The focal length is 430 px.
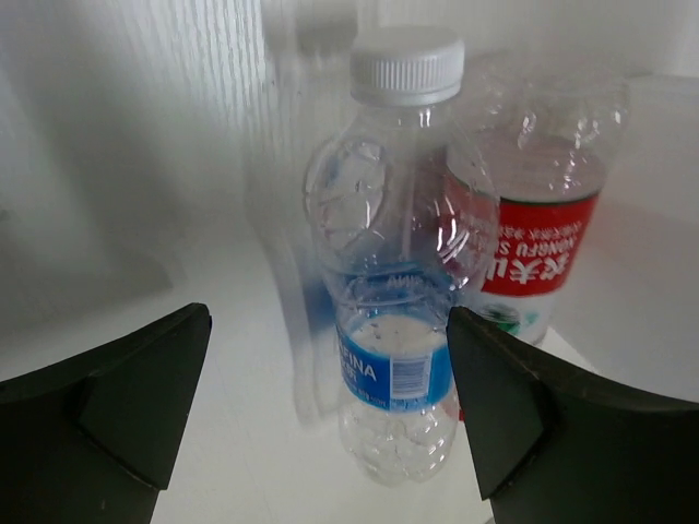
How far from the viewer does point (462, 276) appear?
0.193 metres

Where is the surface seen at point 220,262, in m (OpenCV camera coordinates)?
(-0.047, -0.001, 0.167)

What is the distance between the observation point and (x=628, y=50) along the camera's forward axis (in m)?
0.232

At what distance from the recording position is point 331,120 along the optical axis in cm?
15.8

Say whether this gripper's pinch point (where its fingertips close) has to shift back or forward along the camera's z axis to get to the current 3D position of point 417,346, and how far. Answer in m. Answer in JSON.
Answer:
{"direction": "forward", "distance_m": 0.019}

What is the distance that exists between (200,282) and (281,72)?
8.3 centimetres

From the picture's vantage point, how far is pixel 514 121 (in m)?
0.163

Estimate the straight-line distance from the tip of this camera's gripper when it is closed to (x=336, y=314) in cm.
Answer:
4.0

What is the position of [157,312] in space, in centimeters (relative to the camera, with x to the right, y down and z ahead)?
(-7.1, 1.8, 16.4)

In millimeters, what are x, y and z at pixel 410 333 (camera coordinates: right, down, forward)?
(28, 27, 172)

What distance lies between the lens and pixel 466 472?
1.779 ft

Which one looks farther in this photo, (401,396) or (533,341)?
(533,341)

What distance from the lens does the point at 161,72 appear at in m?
0.120

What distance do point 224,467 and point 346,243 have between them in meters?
0.154

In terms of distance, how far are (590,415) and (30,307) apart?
156 mm

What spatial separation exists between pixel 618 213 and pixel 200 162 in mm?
184

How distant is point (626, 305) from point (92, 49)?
8.83 inches

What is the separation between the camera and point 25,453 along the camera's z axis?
6.6 centimetres

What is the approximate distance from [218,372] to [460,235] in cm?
12.8

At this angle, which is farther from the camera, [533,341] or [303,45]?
[533,341]

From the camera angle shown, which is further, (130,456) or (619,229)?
(619,229)

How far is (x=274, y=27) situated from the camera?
129 mm

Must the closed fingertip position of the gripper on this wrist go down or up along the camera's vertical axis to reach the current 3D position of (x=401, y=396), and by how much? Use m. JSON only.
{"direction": "down", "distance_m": 0.039}

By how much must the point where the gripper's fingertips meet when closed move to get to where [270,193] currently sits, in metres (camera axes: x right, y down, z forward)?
(-0.021, -0.044, 0.012)

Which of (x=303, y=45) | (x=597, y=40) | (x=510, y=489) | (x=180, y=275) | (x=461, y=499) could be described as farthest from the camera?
(x=461, y=499)

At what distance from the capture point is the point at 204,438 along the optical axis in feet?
0.730

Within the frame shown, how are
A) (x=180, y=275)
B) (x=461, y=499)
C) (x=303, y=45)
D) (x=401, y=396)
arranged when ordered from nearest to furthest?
1. (x=303, y=45)
2. (x=180, y=275)
3. (x=401, y=396)
4. (x=461, y=499)
